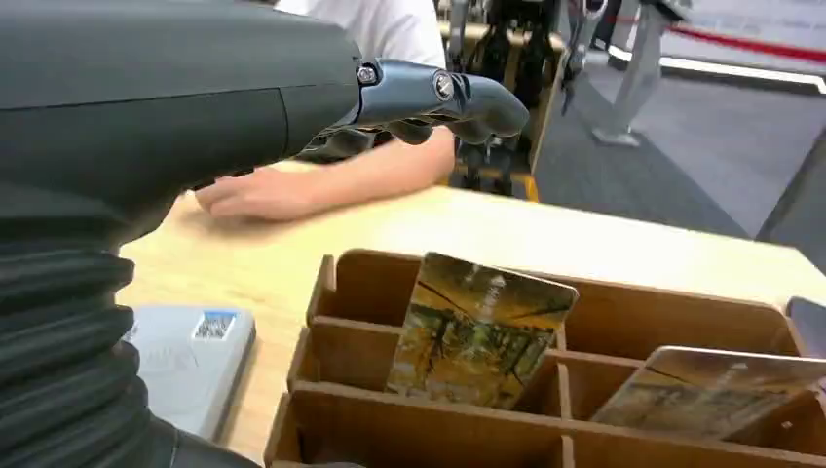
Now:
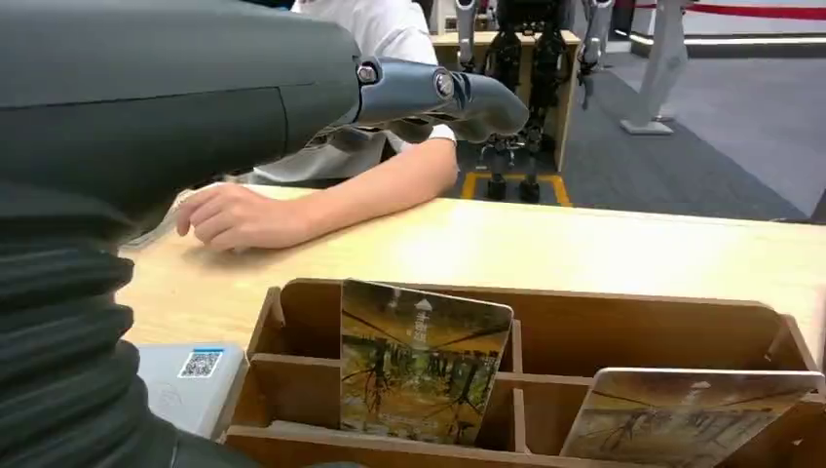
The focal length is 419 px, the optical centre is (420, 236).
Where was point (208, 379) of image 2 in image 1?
[223, 342]
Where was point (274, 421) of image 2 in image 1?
[321, 382]
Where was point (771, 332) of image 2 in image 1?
[772, 331]
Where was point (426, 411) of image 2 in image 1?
[472, 380]
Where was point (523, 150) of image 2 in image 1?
[501, 148]
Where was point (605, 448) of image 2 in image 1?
[630, 420]
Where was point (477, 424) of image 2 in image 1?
[517, 394]
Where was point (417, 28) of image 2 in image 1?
[428, 15]
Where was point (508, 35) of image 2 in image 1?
[499, 32]
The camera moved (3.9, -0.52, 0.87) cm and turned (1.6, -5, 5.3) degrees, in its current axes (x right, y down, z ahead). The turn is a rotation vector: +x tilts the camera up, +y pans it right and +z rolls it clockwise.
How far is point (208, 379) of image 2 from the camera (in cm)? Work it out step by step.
Match in image 1: (223, 342)
Lens distortion: small
Corrected for the turn = (223, 342) rotated by (-1.6, 5, -5.3) degrees = (275, 366)
Disparity in x = 275 - 208 = 67 px
Pixels from centre = 275 - 420 = -145 px
Depth = (focal length * move right - pixels from centre * move ahead) / disparity = (419 * 3.9 - (-145) * 0.87) / 67 = (1634.1 - (-126.15)) / 67 = 1760.25 / 67 = 26.3 cm
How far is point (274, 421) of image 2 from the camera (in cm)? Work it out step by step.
Match in image 1: (321, 382)
Lens distortion: small
Corrected for the turn = (321, 382) rotated by (-1.6, 5, -5.3) degrees = (372, 400)
Disparity in x = 372 - 274 = 98 px
Pixels from centre = 372 - 420 = -48 px
Depth = (focal length * move right - pixels from centre * move ahead) / disparity = (419 * 3.9 - (-48) * 0.87) / 98 = (1634.1 - (-41.76)) / 98 = 1675.86 / 98 = 17.1 cm
